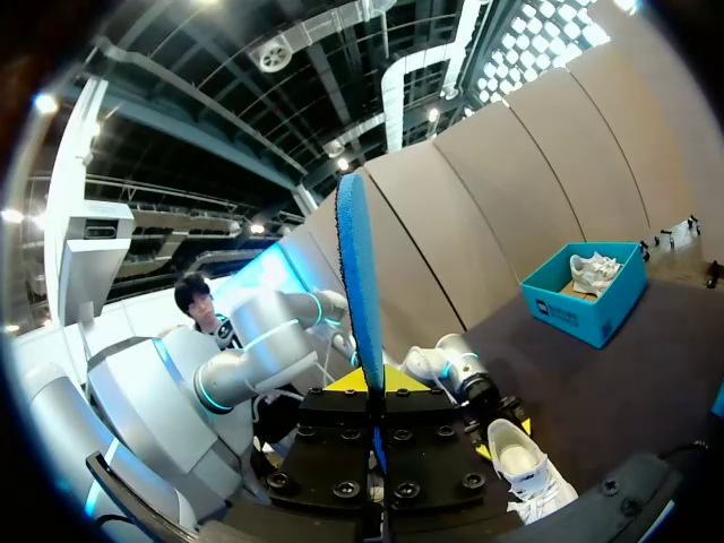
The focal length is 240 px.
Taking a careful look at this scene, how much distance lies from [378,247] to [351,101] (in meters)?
4.292

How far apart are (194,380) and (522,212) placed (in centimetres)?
223.7

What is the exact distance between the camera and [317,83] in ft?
10.642

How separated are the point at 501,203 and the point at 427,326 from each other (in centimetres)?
120.9

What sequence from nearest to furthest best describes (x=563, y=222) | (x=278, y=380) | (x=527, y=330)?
1. (x=278, y=380)
2. (x=527, y=330)
3. (x=563, y=222)

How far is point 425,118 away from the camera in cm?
500.9

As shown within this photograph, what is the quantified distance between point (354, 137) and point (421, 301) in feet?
15.490

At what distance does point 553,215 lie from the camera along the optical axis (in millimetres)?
1576

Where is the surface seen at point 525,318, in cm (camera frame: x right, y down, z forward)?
(55.1, 15.0, 76.0)

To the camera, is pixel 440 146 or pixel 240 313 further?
pixel 440 146

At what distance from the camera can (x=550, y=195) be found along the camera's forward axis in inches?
60.45

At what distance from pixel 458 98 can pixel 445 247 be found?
17.564ft

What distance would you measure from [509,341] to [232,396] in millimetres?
825

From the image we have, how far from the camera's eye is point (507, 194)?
169.8 cm

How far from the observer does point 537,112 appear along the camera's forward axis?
1253 mm

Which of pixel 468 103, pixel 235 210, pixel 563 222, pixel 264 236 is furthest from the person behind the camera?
pixel 264 236

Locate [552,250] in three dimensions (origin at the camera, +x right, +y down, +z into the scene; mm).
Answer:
(1525, -243, 1666)

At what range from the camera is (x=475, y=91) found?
4167 mm

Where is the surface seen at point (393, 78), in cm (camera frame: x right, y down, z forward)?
(28.7, -378.9, 333.4)

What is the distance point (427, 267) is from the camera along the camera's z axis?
168.9 cm

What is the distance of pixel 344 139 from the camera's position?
4.879 metres

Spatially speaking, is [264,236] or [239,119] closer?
[239,119]

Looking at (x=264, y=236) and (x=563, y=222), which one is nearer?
(x=563, y=222)
